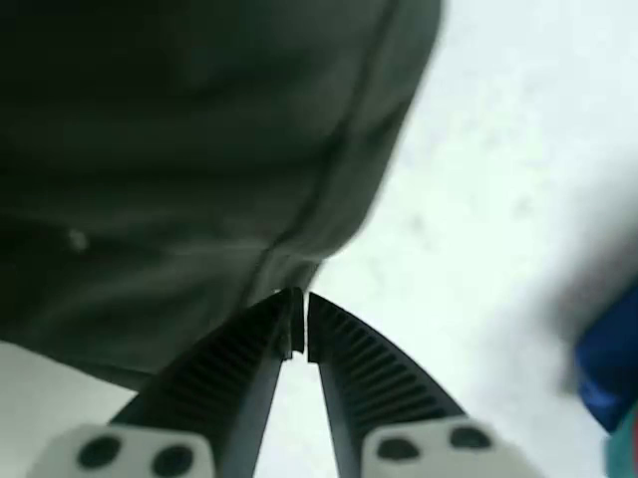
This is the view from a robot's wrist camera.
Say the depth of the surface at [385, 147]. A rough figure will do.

15 cm

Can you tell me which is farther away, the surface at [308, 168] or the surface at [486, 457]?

The surface at [308, 168]

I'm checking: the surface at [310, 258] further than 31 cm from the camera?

No

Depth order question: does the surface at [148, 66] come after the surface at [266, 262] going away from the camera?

No

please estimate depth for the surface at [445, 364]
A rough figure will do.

17 cm

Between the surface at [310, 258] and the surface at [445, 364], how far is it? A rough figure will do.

7 cm

